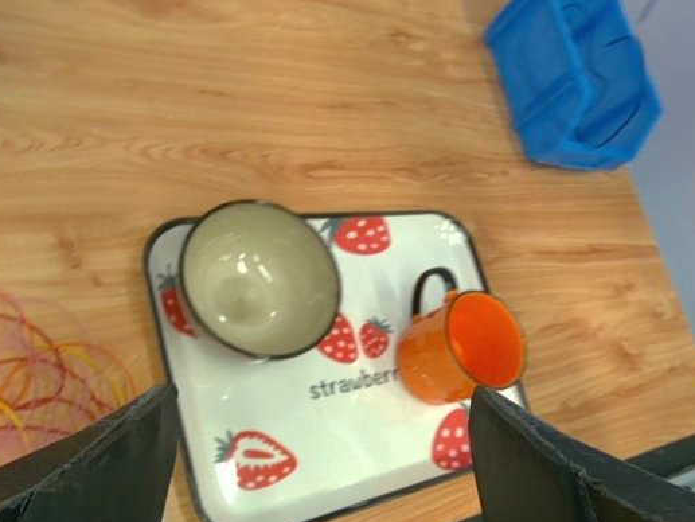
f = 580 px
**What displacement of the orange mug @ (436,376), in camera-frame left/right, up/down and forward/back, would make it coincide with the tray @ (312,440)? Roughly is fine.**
Left: 0.11 m, down: 0.05 m, back: 0.01 m.

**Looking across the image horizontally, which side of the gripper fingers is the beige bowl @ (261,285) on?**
Left.

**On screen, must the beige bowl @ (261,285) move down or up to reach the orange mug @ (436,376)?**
Down.

